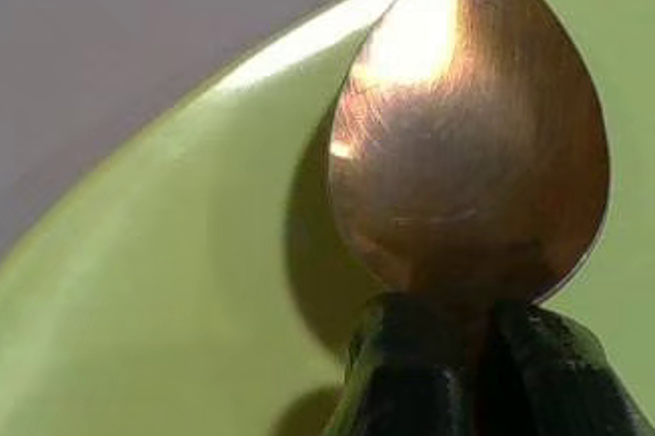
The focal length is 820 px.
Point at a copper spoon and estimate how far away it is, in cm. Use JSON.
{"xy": [469, 133], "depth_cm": 11.7}
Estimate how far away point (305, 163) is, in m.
0.13
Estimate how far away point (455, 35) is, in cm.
12.1
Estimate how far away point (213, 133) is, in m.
0.13
